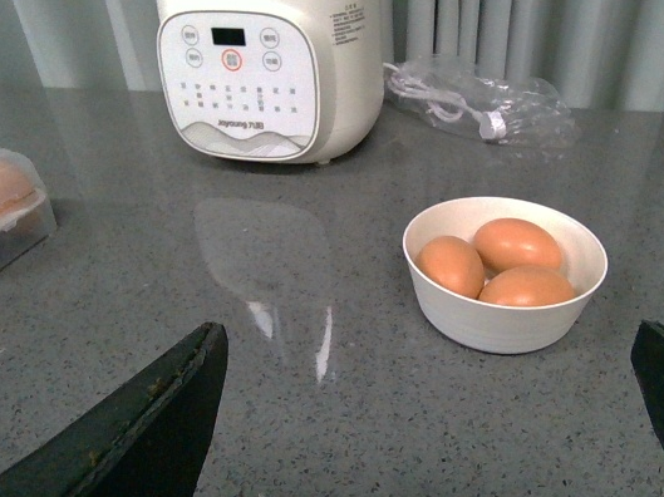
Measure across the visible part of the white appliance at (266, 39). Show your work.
True span ≈ 20.2 cm
Edges: (156, 41), (379, 37)
Span in the image = √((379 - 156)² + (41 - 37)²) = 223 px
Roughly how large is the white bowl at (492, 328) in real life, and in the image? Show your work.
True span ≈ 10.6 cm
Edges: (412, 275), (605, 275)
Span in the image = 605 - 412 = 193 px
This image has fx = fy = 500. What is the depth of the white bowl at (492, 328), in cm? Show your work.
Distance from the camera = focal length × true span / span in the image = 500 × 10.6 / 193 = 27.5 cm
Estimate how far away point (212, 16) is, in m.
0.410
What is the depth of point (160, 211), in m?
0.433
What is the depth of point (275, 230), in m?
0.404
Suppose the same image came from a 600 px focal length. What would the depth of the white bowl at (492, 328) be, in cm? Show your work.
Distance from the camera = focal length × true span / span in the image = 600 × 10.6 / 193 = 33.0 cm
